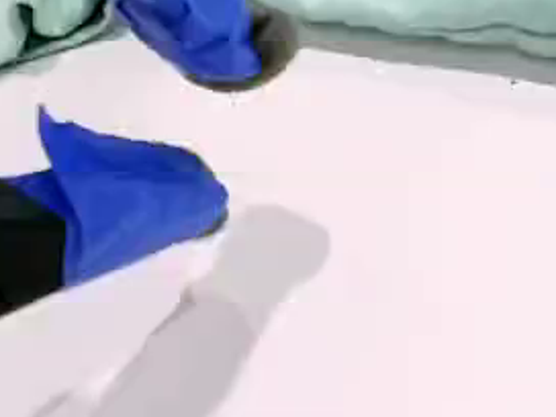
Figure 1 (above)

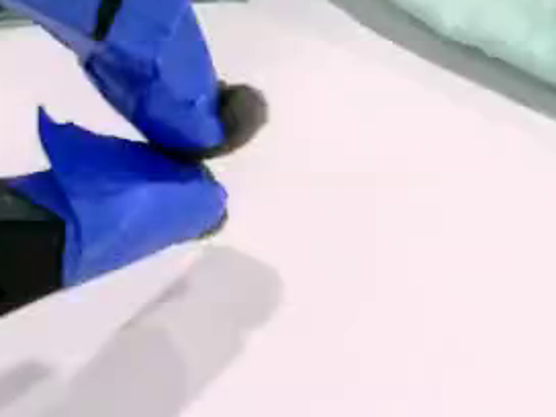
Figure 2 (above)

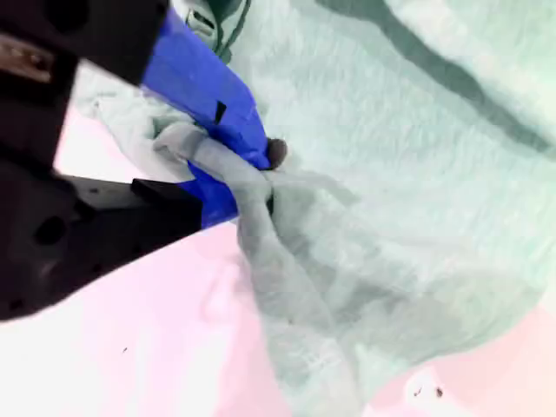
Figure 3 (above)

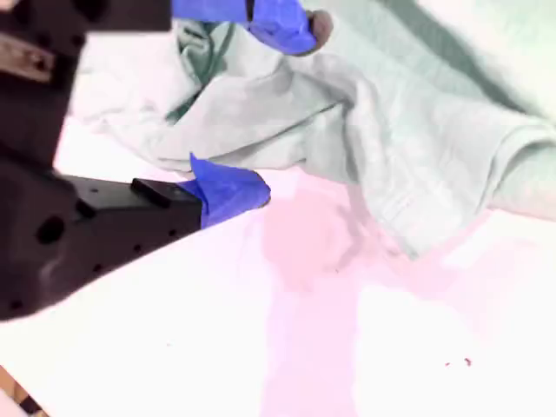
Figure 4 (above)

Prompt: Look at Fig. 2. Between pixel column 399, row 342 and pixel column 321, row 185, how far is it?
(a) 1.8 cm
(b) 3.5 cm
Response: b

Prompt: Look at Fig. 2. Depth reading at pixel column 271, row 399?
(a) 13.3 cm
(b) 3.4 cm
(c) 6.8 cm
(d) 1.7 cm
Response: a

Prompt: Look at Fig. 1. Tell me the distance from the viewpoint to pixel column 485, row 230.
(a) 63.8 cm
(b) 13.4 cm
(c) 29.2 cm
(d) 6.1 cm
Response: b

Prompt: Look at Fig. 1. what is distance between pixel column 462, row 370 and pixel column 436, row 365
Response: 0.4 cm

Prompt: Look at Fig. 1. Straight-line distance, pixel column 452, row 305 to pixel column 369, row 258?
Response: 1.8 cm

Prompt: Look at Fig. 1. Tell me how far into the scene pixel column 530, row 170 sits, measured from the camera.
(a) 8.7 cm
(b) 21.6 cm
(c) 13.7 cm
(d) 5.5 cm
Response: c

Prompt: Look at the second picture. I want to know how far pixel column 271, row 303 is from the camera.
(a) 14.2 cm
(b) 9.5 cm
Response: a

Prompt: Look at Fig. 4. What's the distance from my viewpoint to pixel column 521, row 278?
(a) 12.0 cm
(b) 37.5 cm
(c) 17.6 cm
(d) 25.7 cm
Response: a

